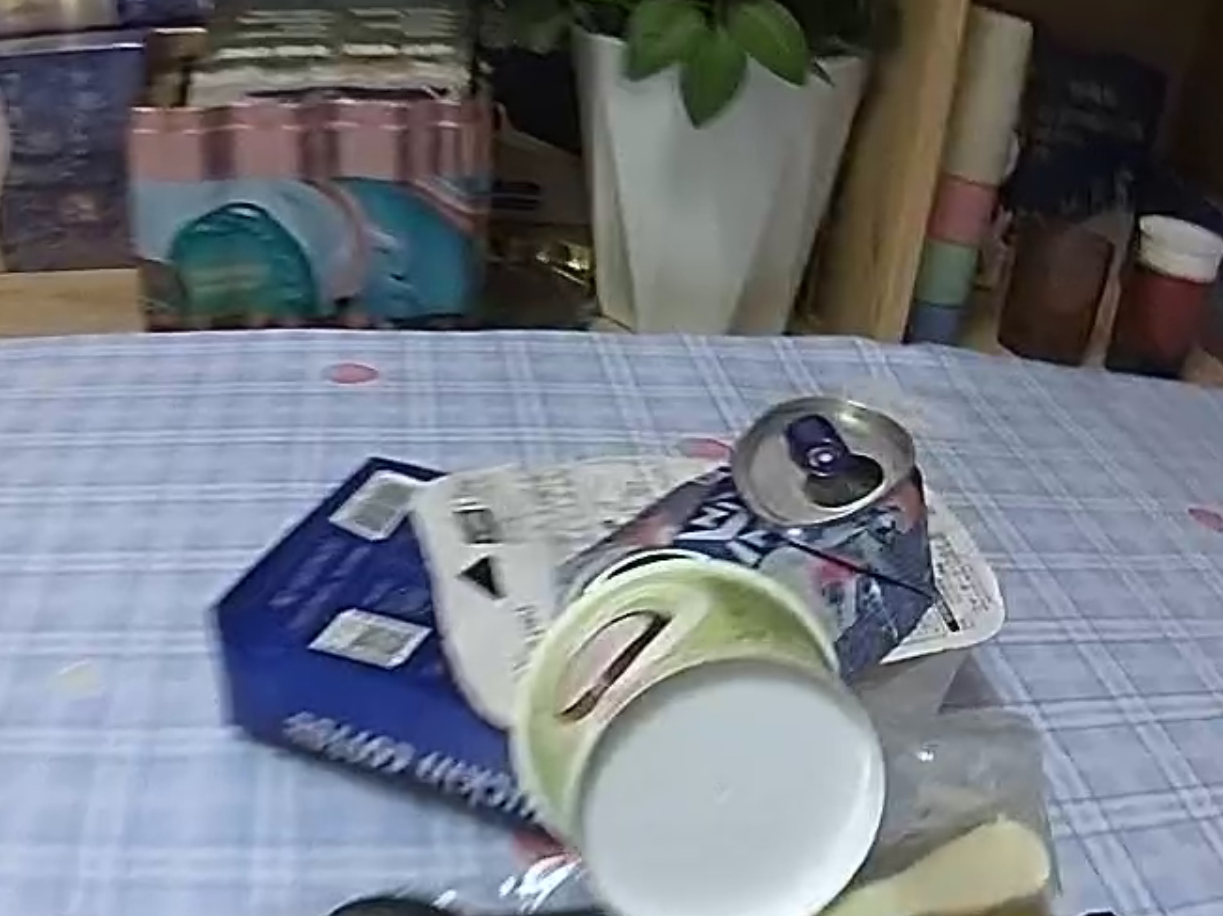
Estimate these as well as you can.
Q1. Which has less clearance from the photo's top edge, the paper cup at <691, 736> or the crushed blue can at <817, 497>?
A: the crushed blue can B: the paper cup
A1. A

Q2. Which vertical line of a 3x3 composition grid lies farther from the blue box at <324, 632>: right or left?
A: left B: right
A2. B

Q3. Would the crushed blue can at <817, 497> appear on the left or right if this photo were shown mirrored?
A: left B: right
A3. A

